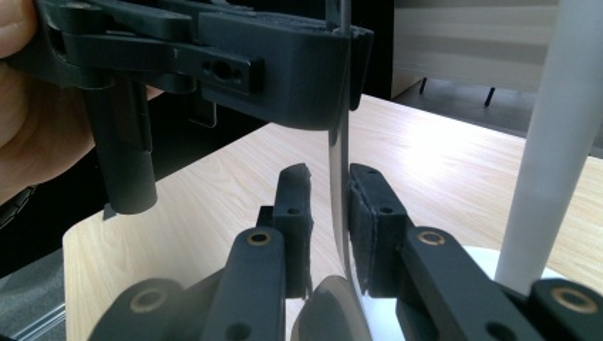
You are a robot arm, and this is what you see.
camera-nearest of the surface at (489, 220) and the surface at (406, 226) ... surface at (406, 226)
camera-nearest of the surface at (509, 239) and the surface at (84, 256) ... surface at (509, 239)
camera-nearest of the surface at (465, 196) and the surface at (458, 74) ... surface at (465, 196)
